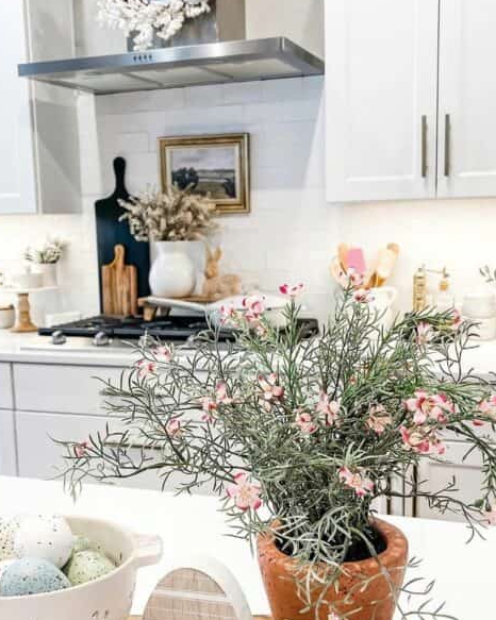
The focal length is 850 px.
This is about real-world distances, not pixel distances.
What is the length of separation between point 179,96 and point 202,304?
831 millimetres

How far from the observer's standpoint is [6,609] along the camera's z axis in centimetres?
65

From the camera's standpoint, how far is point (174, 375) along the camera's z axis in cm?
79

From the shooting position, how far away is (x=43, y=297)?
335 centimetres

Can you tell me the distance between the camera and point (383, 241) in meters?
3.13

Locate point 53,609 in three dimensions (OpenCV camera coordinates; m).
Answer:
(-0.16, 0.24, 0.67)

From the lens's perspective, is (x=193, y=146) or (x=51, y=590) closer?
(x=51, y=590)

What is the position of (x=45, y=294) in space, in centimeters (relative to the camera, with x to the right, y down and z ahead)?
(-81, -6, 336)

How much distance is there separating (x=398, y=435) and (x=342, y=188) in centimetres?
218

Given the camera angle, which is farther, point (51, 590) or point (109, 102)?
point (109, 102)

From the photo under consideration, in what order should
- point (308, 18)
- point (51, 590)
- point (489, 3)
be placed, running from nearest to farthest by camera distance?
point (51, 590) < point (489, 3) < point (308, 18)

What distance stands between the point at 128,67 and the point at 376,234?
1061mm

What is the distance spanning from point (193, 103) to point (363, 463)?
275cm

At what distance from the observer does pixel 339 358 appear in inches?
29.6

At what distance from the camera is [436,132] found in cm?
271

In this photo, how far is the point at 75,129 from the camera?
3.44 metres

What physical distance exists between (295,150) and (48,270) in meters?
1.13

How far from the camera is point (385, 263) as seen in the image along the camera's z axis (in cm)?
304

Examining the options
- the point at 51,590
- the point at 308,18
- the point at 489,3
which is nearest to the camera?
the point at 51,590

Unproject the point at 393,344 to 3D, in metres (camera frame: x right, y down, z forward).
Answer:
(0.15, 0.03, 0.85)

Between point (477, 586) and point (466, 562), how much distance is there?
0.07m

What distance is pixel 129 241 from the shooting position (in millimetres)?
3404

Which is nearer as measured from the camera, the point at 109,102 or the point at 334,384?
the point at 334,384
